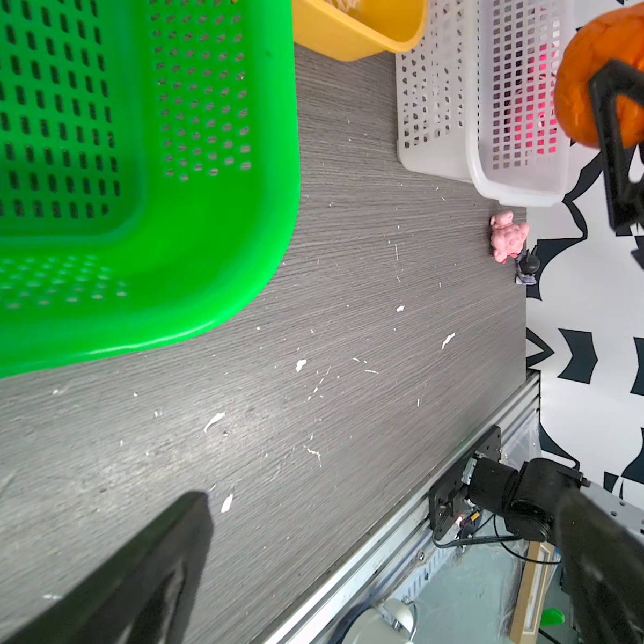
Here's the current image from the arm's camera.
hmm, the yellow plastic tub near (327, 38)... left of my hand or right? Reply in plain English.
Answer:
The lateral correction needed for the yellow plastic tub near (327, 38) is to the left.
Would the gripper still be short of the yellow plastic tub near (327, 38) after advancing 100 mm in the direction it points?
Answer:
yes
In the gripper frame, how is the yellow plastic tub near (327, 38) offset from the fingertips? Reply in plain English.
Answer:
The fingertips will meet the yellow plastic tub near (327, 38) after a gripper-frame move of 33 mm to the left, 133 mm up and 244 mm forward.
